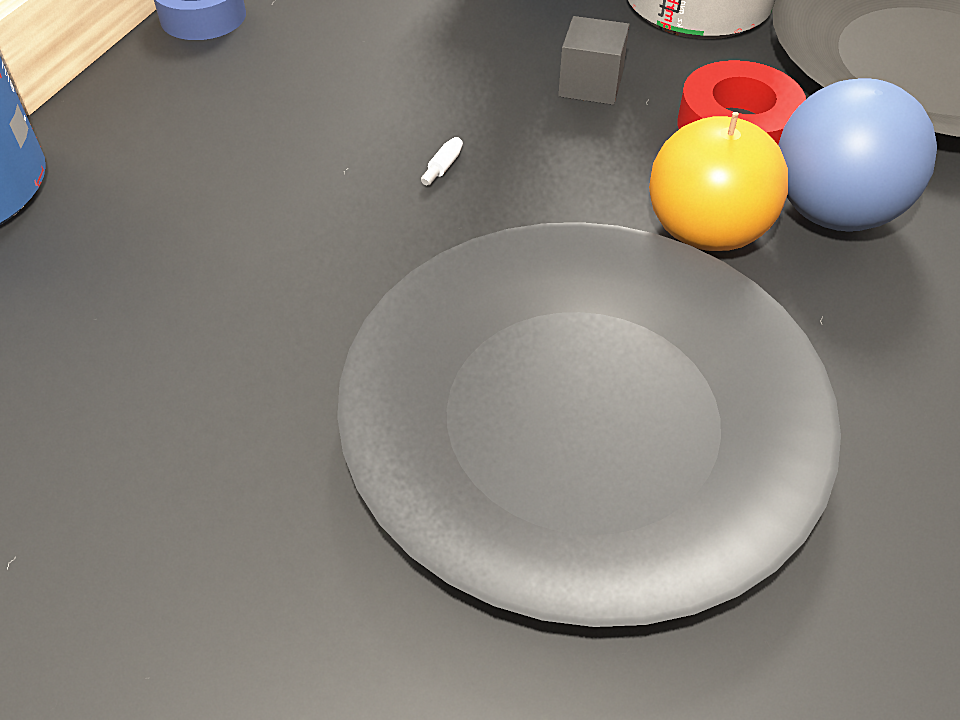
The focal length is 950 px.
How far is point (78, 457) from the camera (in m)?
0.361
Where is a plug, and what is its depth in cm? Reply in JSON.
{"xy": [442, 160], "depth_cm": 46.1}
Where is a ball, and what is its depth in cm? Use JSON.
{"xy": [857, 154], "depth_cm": 39.3}
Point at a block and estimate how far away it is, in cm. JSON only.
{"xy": [593, 60], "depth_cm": 48.6}
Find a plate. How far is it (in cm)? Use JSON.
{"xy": [589, 424], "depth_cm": 36.7}
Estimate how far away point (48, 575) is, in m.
0.330
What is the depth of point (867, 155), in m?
0.392
